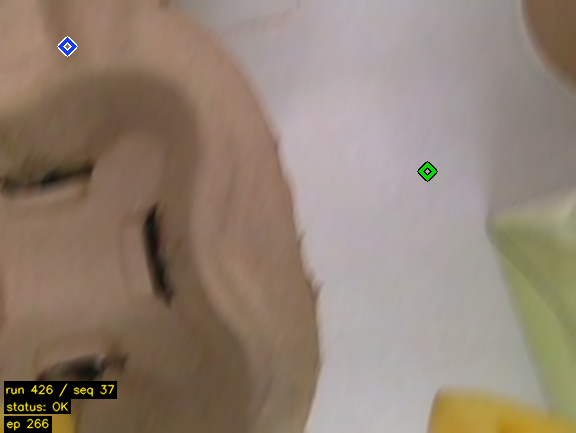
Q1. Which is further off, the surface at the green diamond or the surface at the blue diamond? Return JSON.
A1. {"result": "surface at the green diamond"}

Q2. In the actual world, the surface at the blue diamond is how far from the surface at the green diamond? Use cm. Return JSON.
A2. {"result_cm": 12.5}

